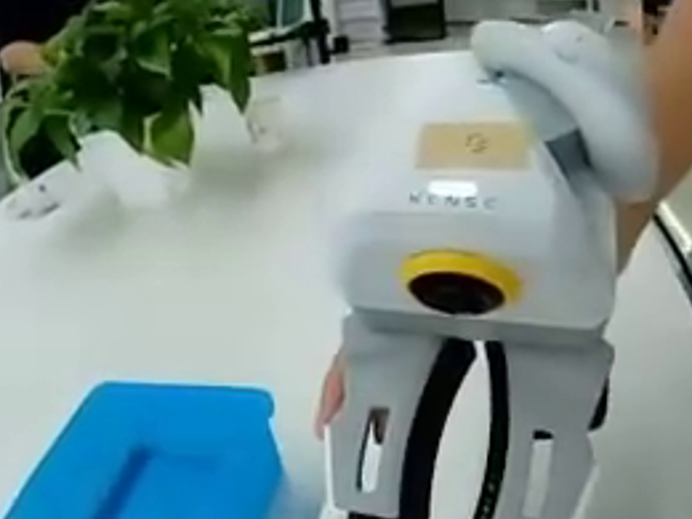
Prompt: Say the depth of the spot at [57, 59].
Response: Maybe 67.6 centimetres.

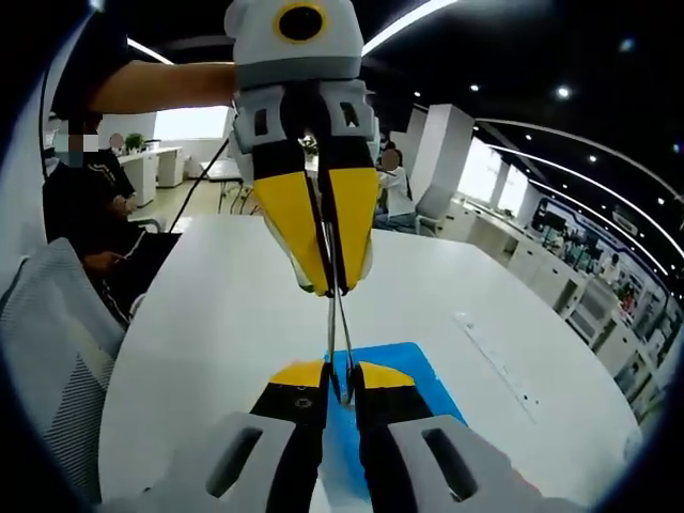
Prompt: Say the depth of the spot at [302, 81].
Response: Maybe 10.4 centimetres.

